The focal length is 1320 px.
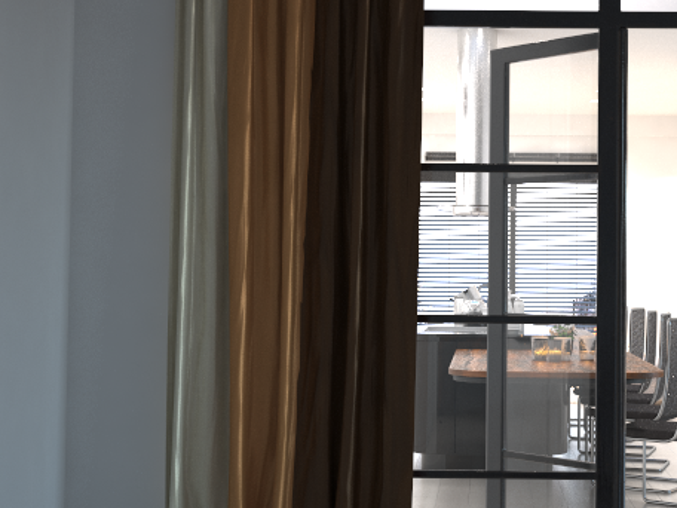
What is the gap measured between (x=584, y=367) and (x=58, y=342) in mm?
1714

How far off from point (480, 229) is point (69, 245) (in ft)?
4.42

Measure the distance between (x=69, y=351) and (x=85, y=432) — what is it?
10.6 inches

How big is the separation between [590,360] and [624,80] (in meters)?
0.95

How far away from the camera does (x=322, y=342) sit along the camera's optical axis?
4155mm

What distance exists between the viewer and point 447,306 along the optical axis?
4.45m

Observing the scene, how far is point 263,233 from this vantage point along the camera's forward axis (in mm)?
4227

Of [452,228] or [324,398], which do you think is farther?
[452,228]

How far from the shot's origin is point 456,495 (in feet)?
14.6

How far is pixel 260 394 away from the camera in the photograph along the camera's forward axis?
4.20 metres

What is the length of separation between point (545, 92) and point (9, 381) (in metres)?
1.95

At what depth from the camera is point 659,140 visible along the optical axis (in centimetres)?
1668

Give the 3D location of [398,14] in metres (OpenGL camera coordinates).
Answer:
(0.19, 0.75, -4.12)

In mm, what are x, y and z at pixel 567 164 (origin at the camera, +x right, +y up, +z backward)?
(778, 305, -4414)

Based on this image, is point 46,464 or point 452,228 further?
point 452,228

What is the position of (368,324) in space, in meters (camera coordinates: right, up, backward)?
(0.10, -0.22, -4.15)

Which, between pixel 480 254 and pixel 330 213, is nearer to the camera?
pixel 330 213

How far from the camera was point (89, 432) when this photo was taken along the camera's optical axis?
435 cm

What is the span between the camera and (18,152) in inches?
153

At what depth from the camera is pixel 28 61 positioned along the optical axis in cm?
397

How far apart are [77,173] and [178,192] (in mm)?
350
